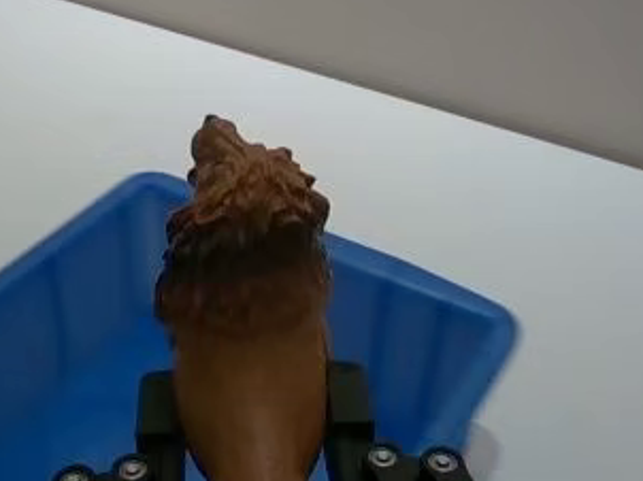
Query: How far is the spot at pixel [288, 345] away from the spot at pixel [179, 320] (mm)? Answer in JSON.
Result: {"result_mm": 21}
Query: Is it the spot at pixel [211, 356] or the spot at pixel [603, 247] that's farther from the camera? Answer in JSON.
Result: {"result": "spot at pixel [603, 247]"}
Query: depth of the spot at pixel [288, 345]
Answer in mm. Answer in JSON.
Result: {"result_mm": 156}
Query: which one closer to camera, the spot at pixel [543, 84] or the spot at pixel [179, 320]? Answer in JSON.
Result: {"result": "spot at pixel [179, 320]"}
